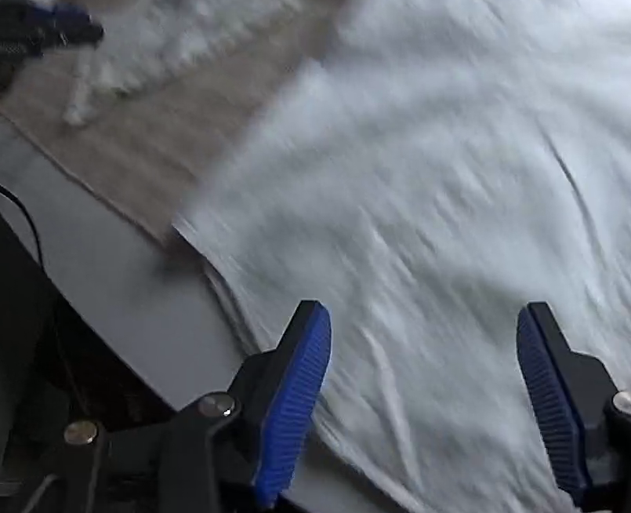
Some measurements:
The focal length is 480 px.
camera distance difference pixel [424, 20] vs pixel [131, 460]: 0.159 m
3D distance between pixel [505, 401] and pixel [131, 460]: 0.148 m
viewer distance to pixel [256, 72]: 0.307 m
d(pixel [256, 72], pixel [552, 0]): 0.194 m
